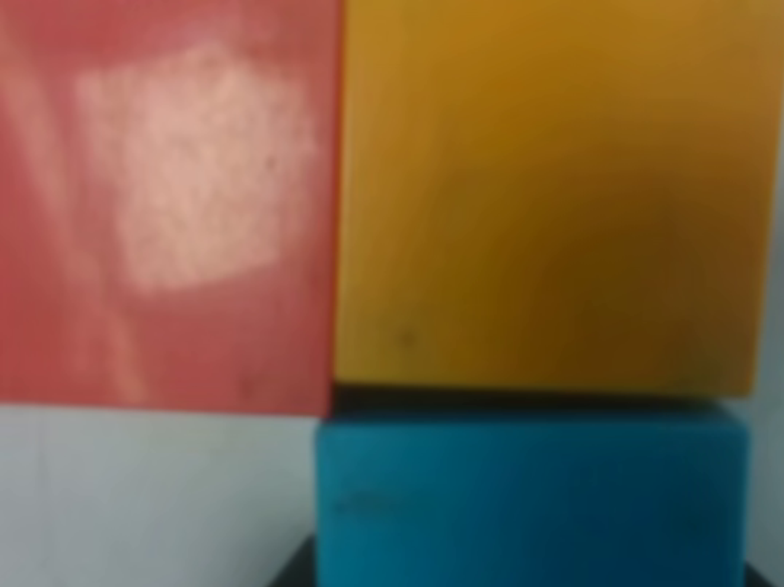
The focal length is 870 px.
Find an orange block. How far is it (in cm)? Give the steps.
Location: (558, 159)
Endpoints: (342, 186), (769, 198)
Size in the image = sqrt((769 - 342)^2 + (198 - 186)^2) = 427 px
Physical size ≈ 3.9 cm
Distance from the camera = focal length * physical size / size in the image = 870 * 3.9 / 427 = 7.9 cm
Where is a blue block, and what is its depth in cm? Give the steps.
Location: (510, 555)
Endpoints: (318, 555), (742, 555)
Size in the image = 742 - 318 = 424 px
Physical size ≈ 4.2 cm
Distance from the camera = focal length * physical size / size in the image = 870 * 4.2 / 424 = 8.6 cm
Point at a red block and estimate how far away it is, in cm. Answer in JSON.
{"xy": [169, 123], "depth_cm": 7.8}
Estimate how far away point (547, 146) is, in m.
0.080
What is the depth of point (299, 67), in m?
0.078
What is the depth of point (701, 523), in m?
0.088
